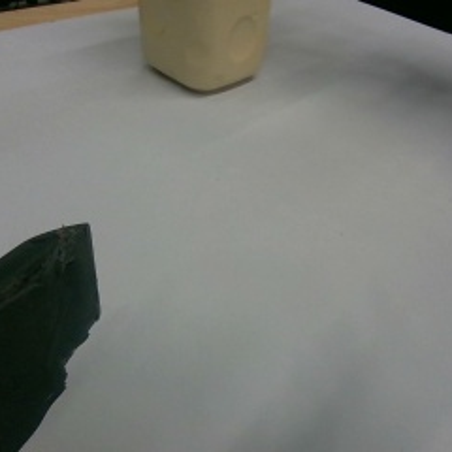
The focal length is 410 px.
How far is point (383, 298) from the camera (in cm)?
20.4
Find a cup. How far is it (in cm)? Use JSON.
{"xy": [206, 44], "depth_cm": 29.2}
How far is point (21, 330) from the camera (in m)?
0.062
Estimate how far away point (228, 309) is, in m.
0.186
